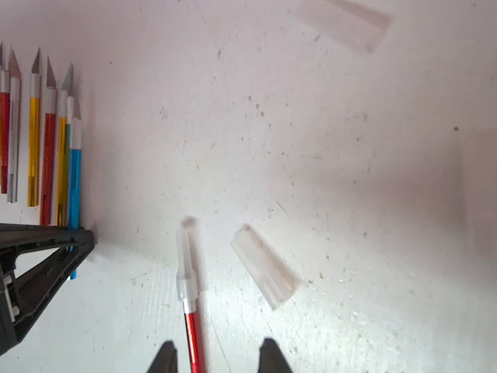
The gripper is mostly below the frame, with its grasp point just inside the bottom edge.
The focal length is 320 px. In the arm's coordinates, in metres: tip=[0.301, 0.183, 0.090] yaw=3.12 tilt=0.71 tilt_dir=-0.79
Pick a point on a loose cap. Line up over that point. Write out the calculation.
Loose cap: pixel (266, 266)
Spot straight below the gripper: (304, 284)
Error right in the image ≈ -0.020 m
Error up in the image ≈ 0.007 m
Image right, in the arm's axes = (cos(yaw), sin(yaw)) = (cos(3.12), sin(3.12)) = (-1.000, 0.022)
Image up, in the arm's axes = (-sin(yaw), cos(yaw)) = (-0.022, -1.000)
Move = error right × image right + error up × image up = -0.020 × (-1.000, 0.022) + 0.007 × (-0.022, -1.000) = (0.020, -0.007) m
New position = tip + move = (0.301, 0.183) + (0.020, -0.007) = (0.321, 0.176) m
Distance to move = √(0.020² + (-0.007)²) = 0.021 m
Lined up to begin with (within 0.02 m)? 0.021 ≥ 0.02, so no
